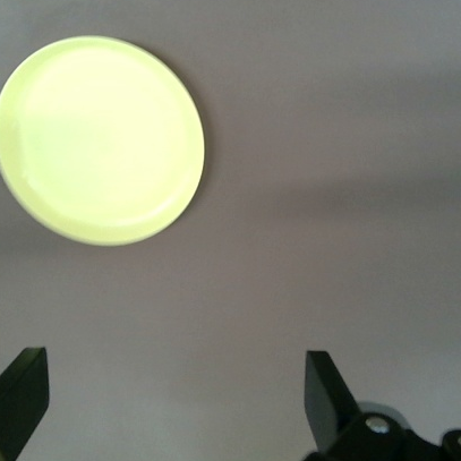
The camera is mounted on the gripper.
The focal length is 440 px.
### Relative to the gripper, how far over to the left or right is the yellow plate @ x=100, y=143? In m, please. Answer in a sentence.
The lateral shift required before the jaws line up with the yellow plate is 0.086m left.

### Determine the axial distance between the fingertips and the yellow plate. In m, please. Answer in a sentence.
The forward offset of the yellow plate from the gripper's fingertips along the gripper's pointing direction is 0.244m.

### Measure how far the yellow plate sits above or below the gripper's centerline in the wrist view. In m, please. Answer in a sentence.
The TCP, moving up or down in the tool frame to center on the yellow plate, needs to go 0.085m up.

